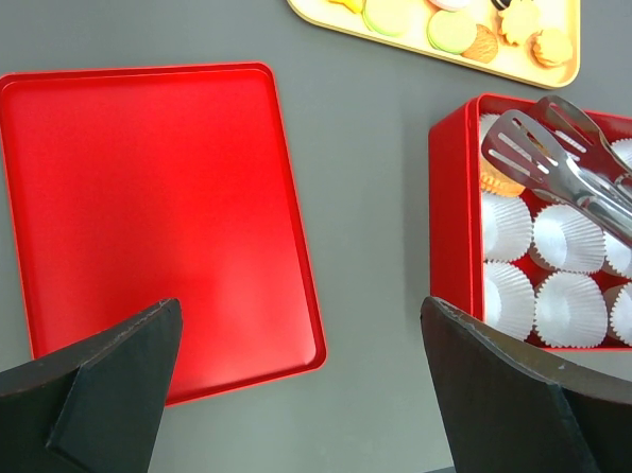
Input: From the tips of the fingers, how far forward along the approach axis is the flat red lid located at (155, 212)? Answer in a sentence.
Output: The gripper's remaining advance to be level with the flat red lid located at (155, 212) is 139 millimeters.
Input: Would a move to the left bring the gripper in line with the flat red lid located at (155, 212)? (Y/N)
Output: Y.
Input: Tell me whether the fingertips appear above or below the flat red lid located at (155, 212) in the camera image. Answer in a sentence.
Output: The fingertips appear below the flat red lid located at (155, 212) in the camera image.
